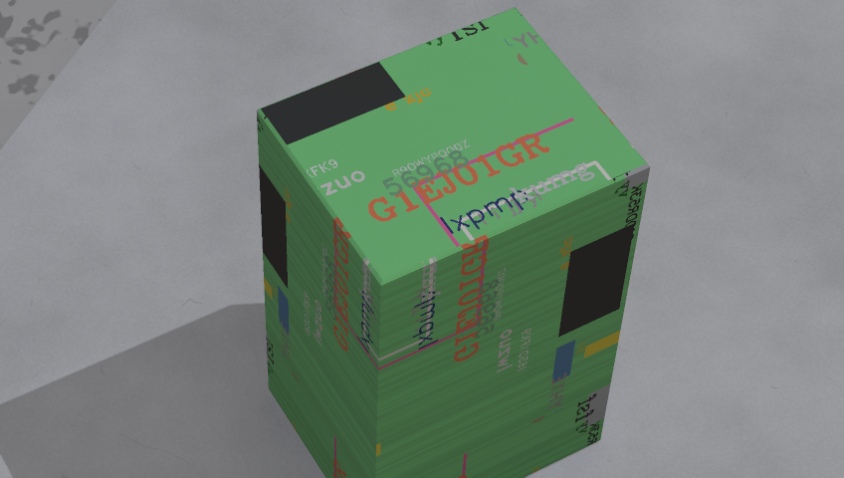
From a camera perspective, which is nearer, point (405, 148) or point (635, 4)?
point (405, 148)

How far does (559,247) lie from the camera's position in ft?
1.637

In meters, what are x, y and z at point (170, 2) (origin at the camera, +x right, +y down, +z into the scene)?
(-0.084, -0.079, 0.692)

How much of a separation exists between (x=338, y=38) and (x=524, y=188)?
210 millimetres

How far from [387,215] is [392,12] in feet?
0.729

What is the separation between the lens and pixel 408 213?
1.581 feet

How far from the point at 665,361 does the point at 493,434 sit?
0.256 feet

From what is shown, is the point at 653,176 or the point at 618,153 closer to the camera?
the point at 618,153

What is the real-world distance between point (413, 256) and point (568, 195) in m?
0.041

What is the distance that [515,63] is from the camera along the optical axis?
1.684 feet

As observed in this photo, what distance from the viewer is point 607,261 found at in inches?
20.32

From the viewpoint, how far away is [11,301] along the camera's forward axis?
0.612 metres

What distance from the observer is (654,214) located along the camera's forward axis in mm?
641

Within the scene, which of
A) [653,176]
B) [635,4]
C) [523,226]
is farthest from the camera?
[635,4]

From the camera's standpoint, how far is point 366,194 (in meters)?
0.485

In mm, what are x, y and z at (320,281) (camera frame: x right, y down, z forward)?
(-25, 10, 509)

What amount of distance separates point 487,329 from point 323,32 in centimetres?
20.4

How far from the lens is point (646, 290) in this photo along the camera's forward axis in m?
0.622

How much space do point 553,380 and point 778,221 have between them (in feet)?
0.421

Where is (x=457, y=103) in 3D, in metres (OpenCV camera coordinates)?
(0.009, -0.033, 0.504)

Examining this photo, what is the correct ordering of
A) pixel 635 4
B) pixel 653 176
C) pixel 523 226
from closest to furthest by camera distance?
pixel 523 226
pixel 653 176
pixel 635 4

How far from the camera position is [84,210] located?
2.081 feet
